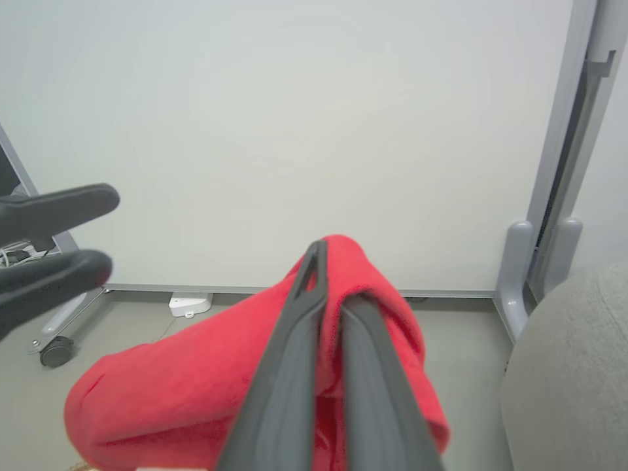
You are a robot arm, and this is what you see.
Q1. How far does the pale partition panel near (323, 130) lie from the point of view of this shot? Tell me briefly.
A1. Estimated at 505 millimeters.

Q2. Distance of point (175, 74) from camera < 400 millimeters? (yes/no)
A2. No.

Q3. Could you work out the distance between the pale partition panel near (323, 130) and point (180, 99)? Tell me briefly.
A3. Just about 236 millimeters.

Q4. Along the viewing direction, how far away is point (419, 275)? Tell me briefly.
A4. 629 millimeters, roughly.

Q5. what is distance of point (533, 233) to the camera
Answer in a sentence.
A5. Point (533, 233) sits about 539 millimeters away.

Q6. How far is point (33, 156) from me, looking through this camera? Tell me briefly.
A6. Somewhere near 639 millimeters.

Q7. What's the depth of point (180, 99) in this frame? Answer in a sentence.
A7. I'd say 522 millimeters.

